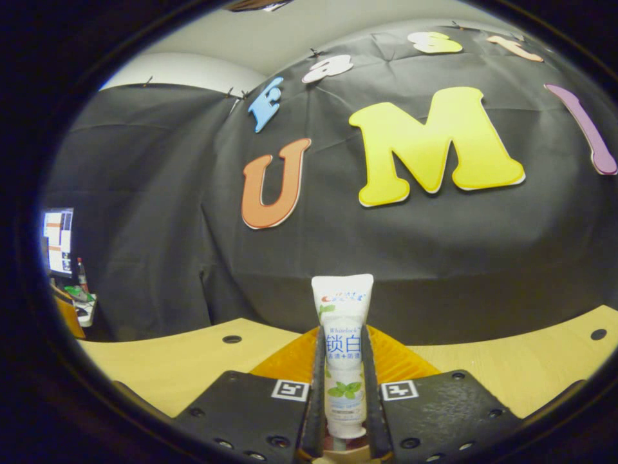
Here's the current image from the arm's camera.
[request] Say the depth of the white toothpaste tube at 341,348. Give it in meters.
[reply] 0.11 meters
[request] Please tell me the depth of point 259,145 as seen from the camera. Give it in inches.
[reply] 27 inches
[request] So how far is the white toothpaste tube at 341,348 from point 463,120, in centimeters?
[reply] 48 centimeters
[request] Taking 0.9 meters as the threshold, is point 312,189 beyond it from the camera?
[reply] No
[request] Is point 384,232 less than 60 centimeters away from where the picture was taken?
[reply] Yes
